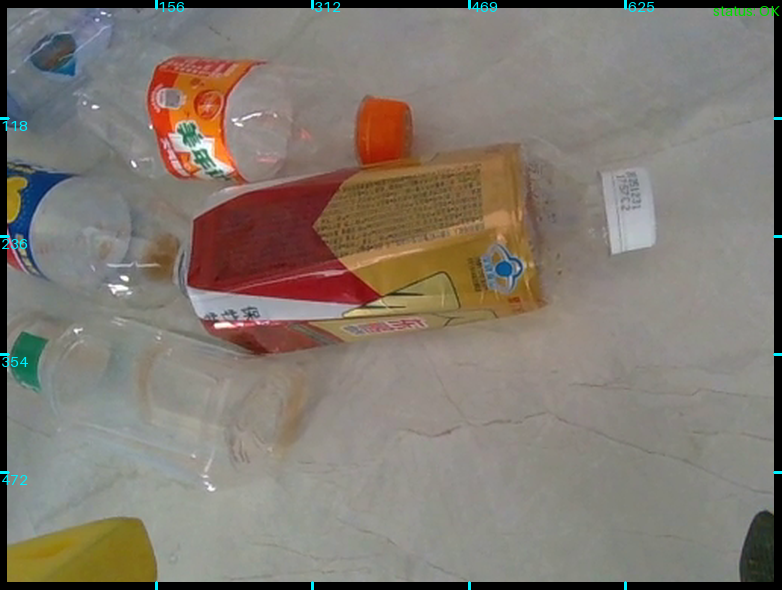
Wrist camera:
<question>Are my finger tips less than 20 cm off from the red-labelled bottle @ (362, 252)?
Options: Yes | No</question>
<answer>Yes</answer>
